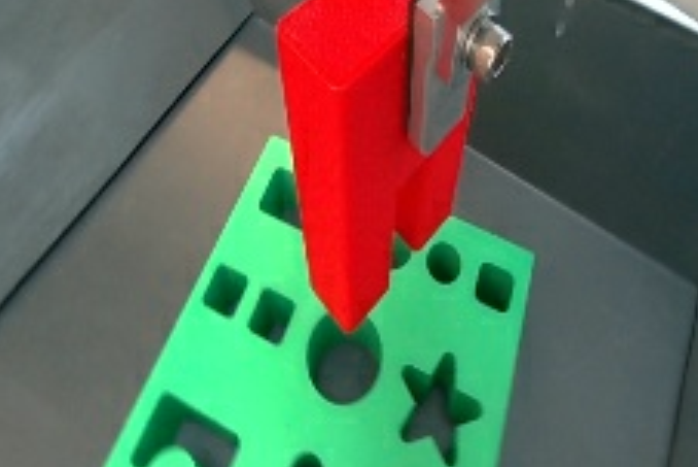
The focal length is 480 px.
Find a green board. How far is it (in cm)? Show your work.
Position in the image: (260, 437)
Edges: (177, 325), (496, 466)
Apparent size = sqrt((496 - 177)^2 + (466 - 325)^2) = 349 px
Real size ≈ 22.9 cm
Depth = focal length * real size / apparent size = 480 * 22.9 / 349 = 31.5 cm
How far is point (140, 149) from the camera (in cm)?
46.8
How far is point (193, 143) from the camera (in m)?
0.472
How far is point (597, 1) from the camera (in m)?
0.364
